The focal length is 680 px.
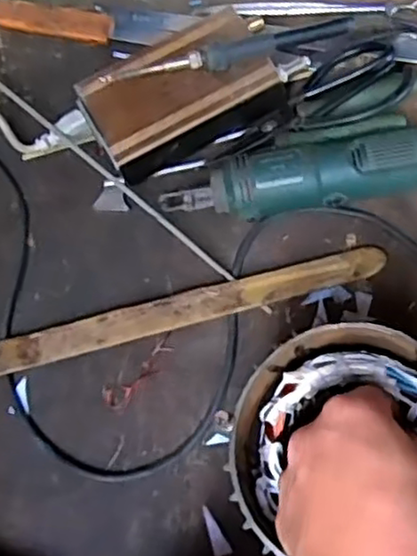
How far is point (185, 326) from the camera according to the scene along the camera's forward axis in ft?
1.63

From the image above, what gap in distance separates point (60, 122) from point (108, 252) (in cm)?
10.5

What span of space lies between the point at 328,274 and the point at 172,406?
0.479 feet

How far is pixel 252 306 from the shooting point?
0.50m

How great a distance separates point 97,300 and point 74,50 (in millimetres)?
215

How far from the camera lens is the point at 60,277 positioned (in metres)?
0.53

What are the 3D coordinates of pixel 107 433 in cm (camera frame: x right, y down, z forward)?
(-6.8, 10.6, 49.2)

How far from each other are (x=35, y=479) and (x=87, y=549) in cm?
5.9

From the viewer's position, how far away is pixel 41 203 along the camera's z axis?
1.796 ft

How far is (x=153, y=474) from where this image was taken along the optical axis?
480mm

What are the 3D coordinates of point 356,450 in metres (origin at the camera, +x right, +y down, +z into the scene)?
(0.063, 0.072, 0.286)

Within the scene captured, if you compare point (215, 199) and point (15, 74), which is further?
point (15, 74)

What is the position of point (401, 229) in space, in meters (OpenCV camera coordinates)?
(0.149, -0.038, 0.508)

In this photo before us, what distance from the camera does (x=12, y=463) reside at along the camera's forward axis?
49.7 cm

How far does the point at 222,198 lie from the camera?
0.50 metres

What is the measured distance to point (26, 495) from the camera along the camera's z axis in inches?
19.33

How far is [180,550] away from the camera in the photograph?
18.30 inches

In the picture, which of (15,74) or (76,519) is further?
(15,74)

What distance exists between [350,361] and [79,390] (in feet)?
0.71

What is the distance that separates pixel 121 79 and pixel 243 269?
6.58 inches

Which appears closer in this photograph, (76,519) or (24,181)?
(76,519)
